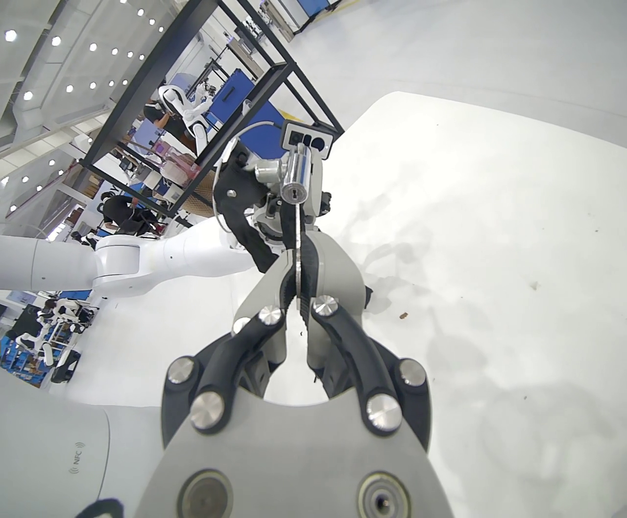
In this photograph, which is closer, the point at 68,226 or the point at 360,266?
the point at 360,266

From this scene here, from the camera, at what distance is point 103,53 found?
13.381 feet

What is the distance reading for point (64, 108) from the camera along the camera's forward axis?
4.141m

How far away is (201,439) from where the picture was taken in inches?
2.06

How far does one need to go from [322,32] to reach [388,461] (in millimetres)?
5567

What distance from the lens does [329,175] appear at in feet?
1.803

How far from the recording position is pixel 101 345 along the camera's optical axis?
11.967 feet

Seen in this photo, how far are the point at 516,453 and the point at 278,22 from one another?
6493 mm

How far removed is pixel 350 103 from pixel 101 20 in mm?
4961

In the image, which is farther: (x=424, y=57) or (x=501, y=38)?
(x=424, y=57)

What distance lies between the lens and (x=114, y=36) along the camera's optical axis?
400.7cm

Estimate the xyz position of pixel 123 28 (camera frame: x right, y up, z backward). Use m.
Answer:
(-3.518, 4.299, -4.064)

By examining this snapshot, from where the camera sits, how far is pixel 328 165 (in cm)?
57.4

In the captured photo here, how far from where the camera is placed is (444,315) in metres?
0.256

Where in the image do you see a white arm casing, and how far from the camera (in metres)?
[76, 461], 0.258 metres

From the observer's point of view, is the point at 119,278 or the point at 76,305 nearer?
the point at 119,278

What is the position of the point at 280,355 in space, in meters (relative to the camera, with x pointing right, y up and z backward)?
(-0.009, -0.040, -0.086)

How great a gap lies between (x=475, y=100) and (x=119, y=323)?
16.329ft
